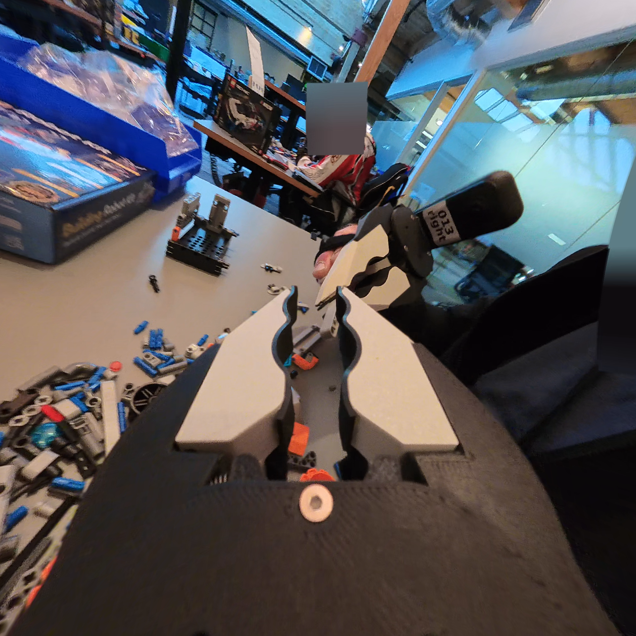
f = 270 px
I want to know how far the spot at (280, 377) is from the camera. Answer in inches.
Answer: 3 in.
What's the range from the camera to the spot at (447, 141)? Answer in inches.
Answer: 139 in.
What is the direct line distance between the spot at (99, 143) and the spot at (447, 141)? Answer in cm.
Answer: 429 cm.
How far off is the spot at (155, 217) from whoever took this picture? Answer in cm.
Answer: 42 cm.
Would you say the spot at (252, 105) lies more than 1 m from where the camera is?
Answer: Yes.
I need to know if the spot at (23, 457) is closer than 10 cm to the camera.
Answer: No.
